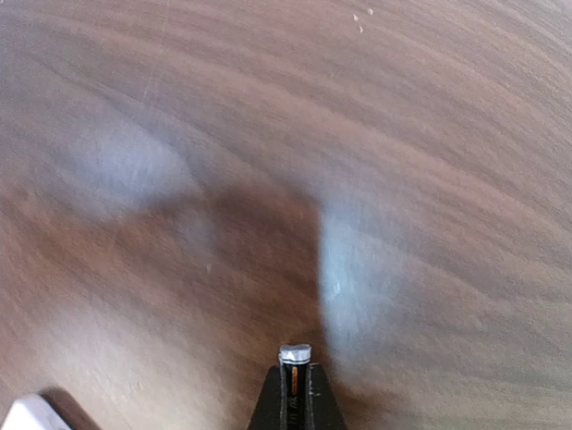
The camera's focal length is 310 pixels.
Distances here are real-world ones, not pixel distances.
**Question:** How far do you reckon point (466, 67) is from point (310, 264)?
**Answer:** about 107 mm

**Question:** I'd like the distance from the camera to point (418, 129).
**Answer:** about 107 mm

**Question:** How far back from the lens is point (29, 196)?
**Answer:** about 109 mm

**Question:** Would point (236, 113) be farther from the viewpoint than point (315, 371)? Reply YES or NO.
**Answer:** YES

